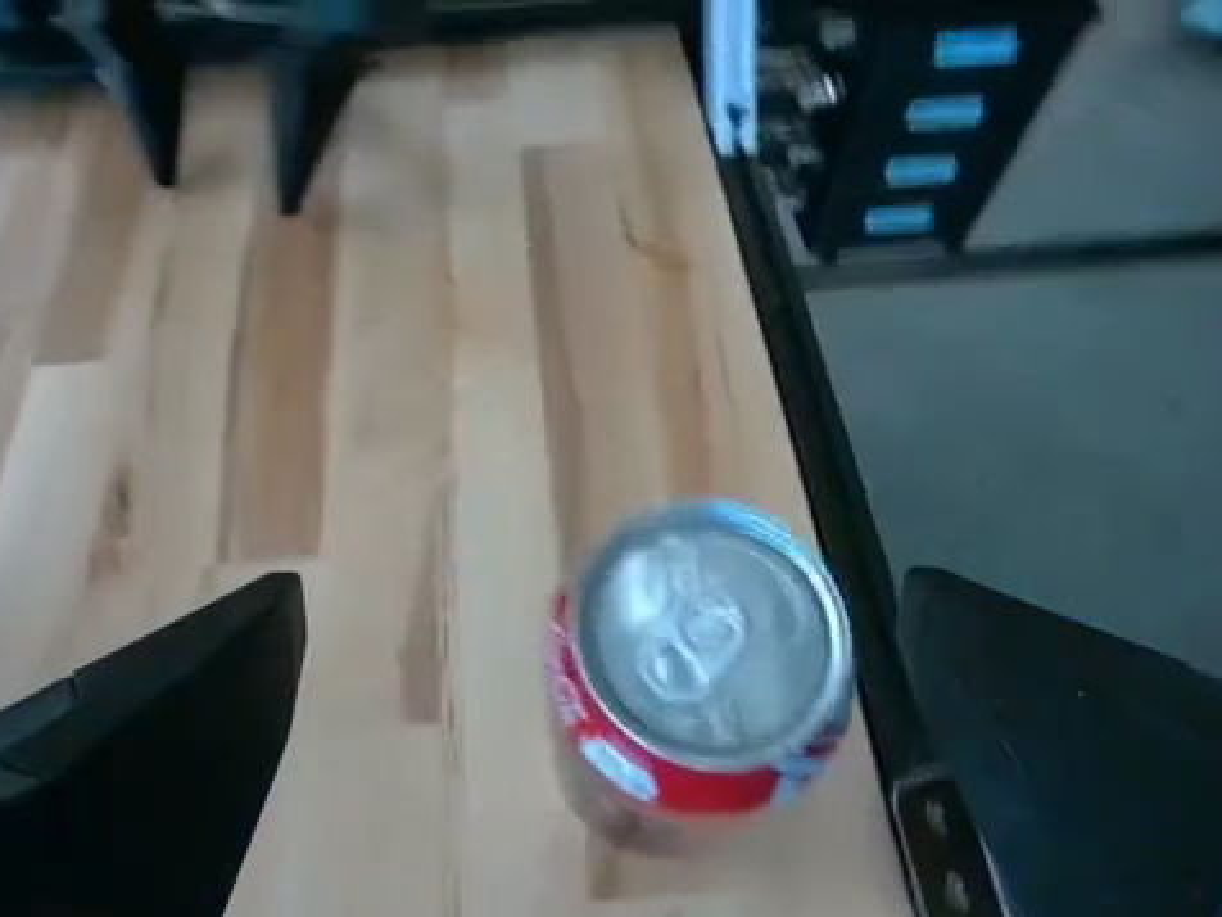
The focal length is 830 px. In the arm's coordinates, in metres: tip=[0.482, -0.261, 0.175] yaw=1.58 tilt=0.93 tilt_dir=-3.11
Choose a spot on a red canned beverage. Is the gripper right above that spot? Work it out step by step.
Red canned beverage: pixel (702, 674)
Spot straight below the gripper: (584, 849)
Offset right in the picture: about 0.027 m
Offset up in the picture: about 0.023 m
Picture right, in the arm's axes = (cos(yaw), sin(yaw)) = (cos(1.58), sin(1.58)) = (-0.009, 1.000)
Picture up, in the arm's axes = (-sin(yaw), cos(yaw)) = (-1.000, -0.009)
Move = offset right * picture right + offset up * picture up = 0.027 * (-0.009, 1.000) + 0.023 * (-1.000, -0.009) = (-0.023, 0.027) m
Goal = tip + move = (0.482, -0.261) + (-0.023, 0.027) = (0.459, -0.234) m
Distance to move = sqrt((-0.023)^2 + 0.027^2) = 0.035 m
Lined up (within 0.02 m)? 0.035 >= 0.02, so no
